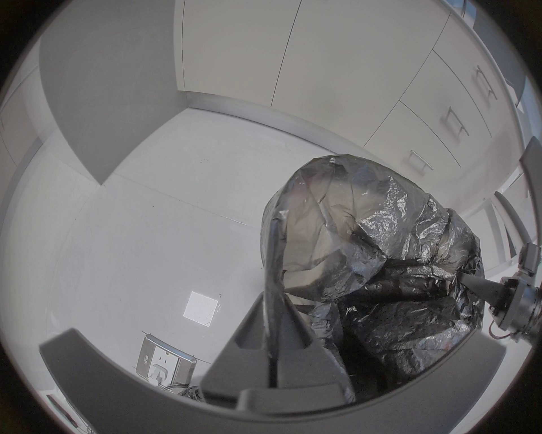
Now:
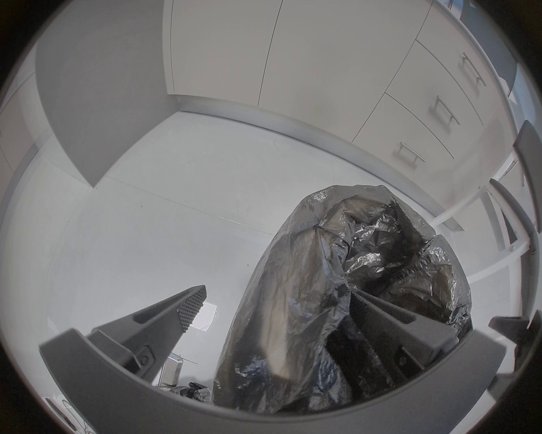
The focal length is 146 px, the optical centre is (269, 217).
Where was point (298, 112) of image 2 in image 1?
[311, 115]
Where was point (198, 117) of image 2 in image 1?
[209, 115]
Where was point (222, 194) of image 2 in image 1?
[235, 196]
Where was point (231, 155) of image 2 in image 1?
[243, 156]
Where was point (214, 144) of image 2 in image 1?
[226, 144]
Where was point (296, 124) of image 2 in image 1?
[309, 126]
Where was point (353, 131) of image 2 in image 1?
[365, 136]
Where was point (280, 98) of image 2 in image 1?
[294, 100]
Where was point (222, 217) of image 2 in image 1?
[235, 220]
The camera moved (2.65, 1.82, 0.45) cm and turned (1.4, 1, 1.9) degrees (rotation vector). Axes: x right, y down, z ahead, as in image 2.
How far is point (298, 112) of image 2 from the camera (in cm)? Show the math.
In image 1: (311, 115)
Lens distortion: too large to triangulate
Depth by eye ≈ 44.6 cm
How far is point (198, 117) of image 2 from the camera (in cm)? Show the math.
In image 1: (209, 115)
Lens distortion: too large to triangulate
Depth by eye ≈ 53.9 cm
